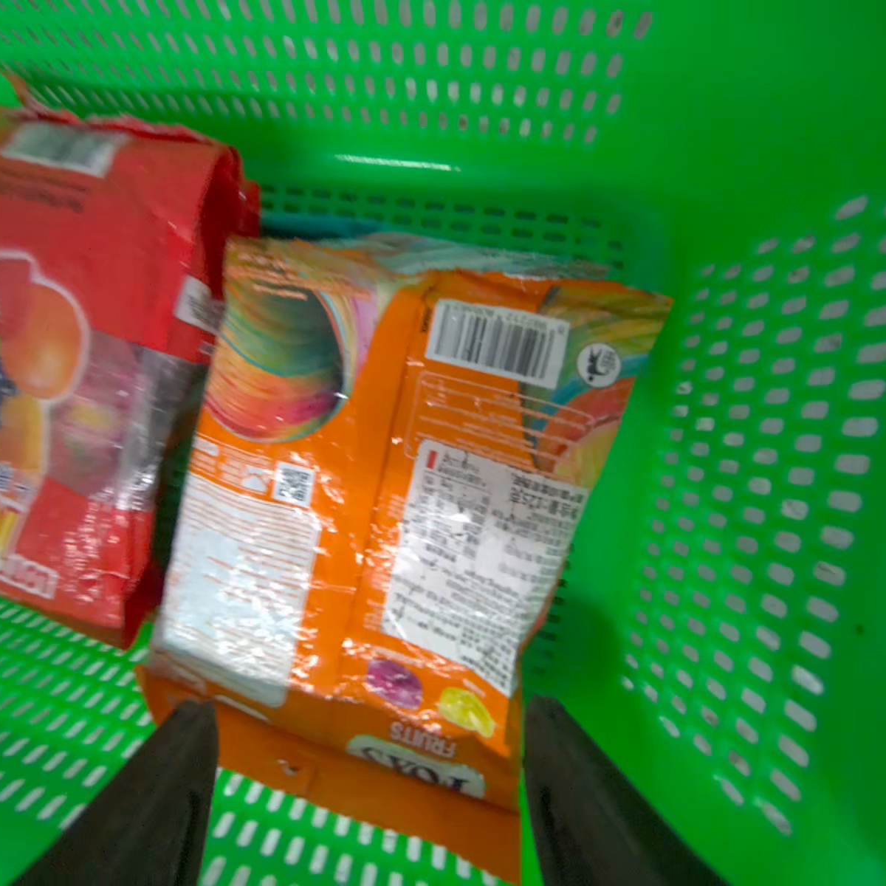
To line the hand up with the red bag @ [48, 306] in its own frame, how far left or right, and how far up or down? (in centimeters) left 10.6 centimeters / up 5.2 centimeters
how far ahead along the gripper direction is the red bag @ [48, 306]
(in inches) 3.9 inches
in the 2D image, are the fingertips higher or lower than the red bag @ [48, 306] lower
